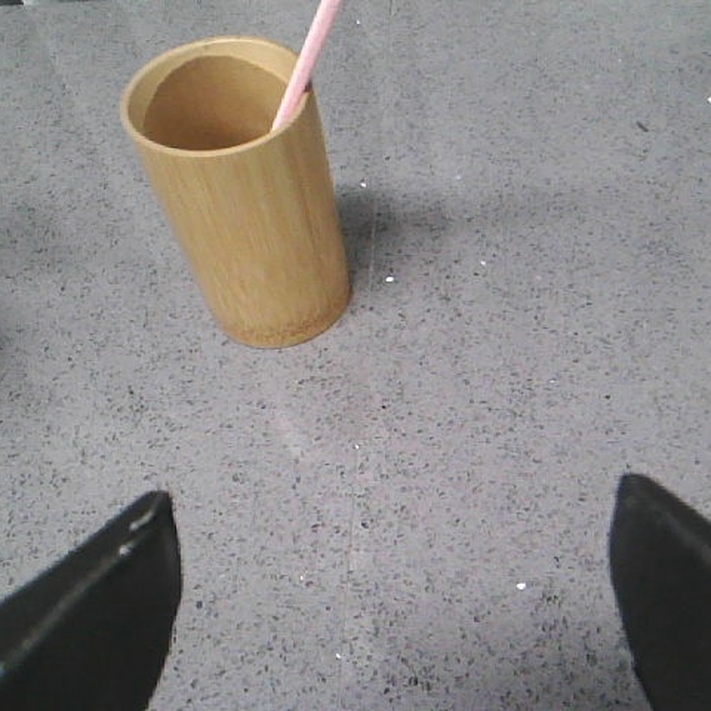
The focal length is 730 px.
[request] What is the projected distance from the fingertips to the bamboo cylinder at (249, 194) along the approach direction in centimetres?
[reply] 19.9 centimeters
[request] how far ahead along the gripper direction is the pale pink chopstick at (307, 58)
(in centimetres)
[reply] 20.6 centimeters
[request] Please check if the fingers are aligned to the bamboo cylinder at (249, 194) within 4 centimeters. Return a boolean.
[reply] False
[request] Operator check: the pale pink chopstick at (307, 58) left or right of TCP?
[reply] Left
